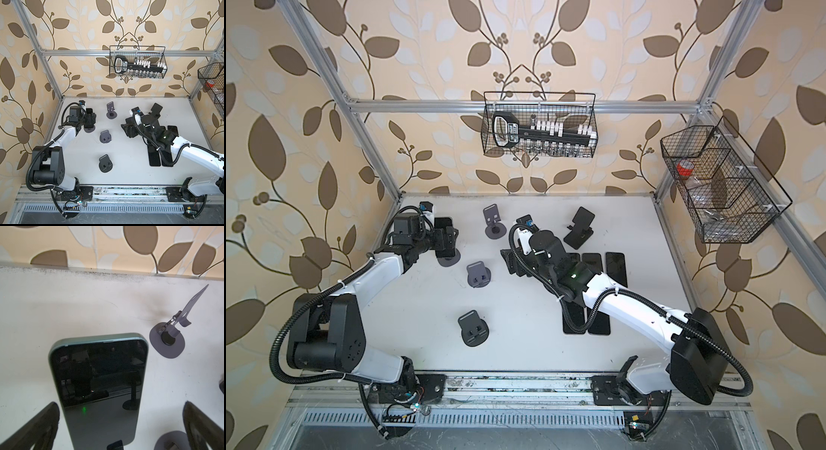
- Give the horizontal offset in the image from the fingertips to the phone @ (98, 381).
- Left: 0.7 inches.
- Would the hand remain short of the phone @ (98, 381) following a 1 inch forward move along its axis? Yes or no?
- No.
